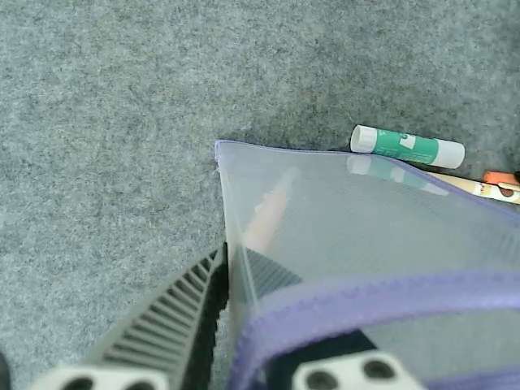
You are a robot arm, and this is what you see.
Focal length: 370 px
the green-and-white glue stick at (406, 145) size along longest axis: 8.4 cm.
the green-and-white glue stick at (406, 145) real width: 2.0 cm.
